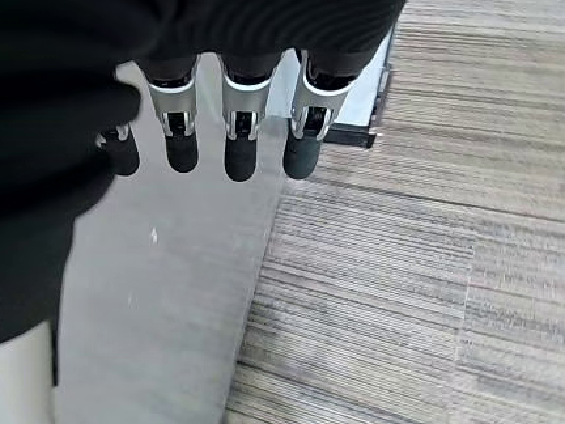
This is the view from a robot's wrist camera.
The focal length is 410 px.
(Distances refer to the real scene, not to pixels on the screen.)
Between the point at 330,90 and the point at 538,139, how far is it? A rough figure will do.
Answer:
54 centimetres
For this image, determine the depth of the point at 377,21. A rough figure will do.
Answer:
9 centimetres
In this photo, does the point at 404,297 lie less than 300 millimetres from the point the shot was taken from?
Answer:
No
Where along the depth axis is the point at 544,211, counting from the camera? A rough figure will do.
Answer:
56 centimetres
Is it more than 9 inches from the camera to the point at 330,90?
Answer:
No
